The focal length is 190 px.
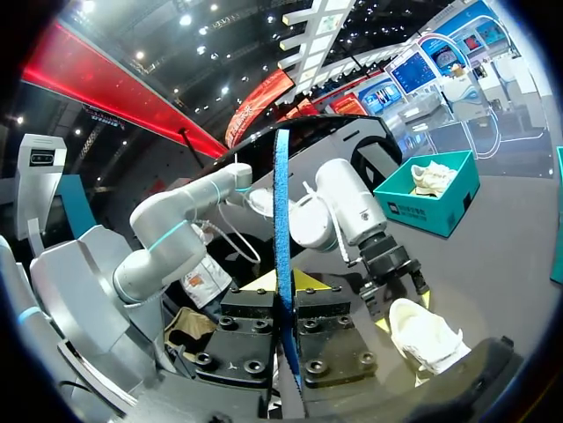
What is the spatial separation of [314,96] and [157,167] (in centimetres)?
643.3

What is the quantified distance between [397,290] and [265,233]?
2.354 metres

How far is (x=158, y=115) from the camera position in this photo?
13.970ft

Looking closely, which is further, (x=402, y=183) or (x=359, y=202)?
(x=402, y=183)

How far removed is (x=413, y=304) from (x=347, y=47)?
8.373m

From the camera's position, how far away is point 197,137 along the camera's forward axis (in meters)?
5.811

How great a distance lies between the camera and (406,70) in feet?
14.940

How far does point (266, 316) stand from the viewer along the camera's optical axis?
0.075 meters

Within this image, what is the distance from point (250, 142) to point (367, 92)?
5874 millimetres

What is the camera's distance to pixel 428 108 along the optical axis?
171.03 inches

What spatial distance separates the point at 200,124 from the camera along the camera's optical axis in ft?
19.565

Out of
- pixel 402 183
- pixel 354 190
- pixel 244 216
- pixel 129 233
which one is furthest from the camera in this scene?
pixel 129 233

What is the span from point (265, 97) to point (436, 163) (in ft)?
20.862

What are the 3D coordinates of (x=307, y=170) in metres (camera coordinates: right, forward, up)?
(0.318, 2.667, 0.466)

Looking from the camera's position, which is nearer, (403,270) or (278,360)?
(403,270)

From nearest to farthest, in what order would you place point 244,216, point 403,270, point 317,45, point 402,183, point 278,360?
point 403,270, point 278,360, point 402,183, point 244,216, point 317,45

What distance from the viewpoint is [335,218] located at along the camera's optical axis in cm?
36.6

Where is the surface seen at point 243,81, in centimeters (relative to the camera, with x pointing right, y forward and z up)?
(-151.4, 556.5, 434.1)

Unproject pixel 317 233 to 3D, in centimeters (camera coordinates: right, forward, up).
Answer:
(6.1, 35.4, -6.0)

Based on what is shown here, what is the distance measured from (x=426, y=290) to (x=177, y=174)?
266.67 inches

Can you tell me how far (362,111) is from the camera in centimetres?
593.5

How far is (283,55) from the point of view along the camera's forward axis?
5.159 metres

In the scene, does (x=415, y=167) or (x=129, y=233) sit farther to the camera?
(x=129, y=233)
